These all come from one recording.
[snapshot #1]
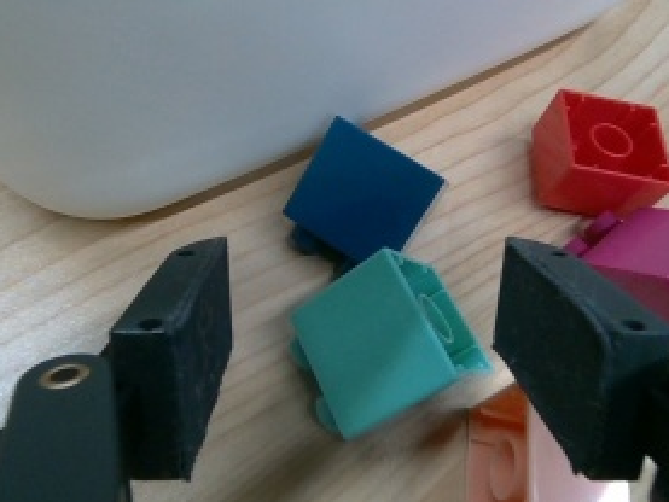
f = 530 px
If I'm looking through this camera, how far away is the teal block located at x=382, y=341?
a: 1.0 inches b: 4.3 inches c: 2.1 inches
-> b
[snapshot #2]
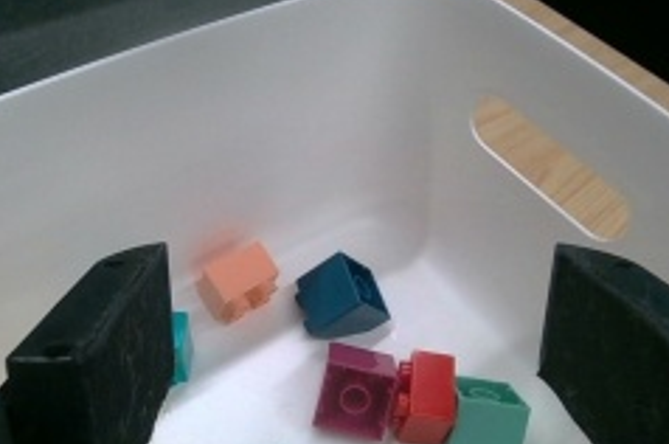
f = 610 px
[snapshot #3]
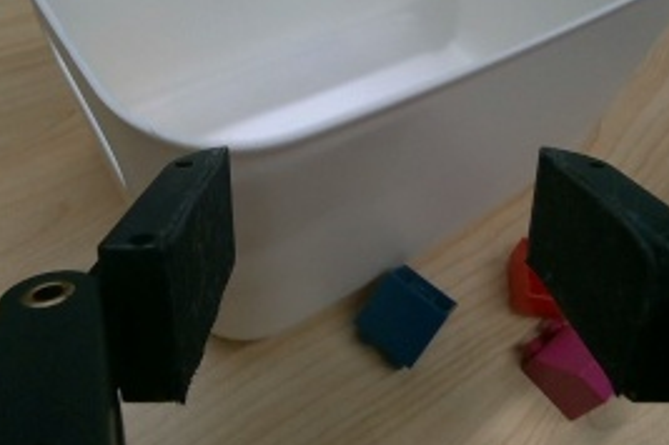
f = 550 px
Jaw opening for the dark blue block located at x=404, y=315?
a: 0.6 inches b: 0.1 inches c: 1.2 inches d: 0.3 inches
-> c
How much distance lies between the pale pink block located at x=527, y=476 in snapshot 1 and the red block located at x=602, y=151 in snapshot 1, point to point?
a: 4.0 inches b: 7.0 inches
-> a
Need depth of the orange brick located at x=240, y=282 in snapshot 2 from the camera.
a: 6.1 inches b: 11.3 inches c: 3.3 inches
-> b
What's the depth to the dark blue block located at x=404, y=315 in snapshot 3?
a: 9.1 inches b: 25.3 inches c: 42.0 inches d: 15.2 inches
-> a
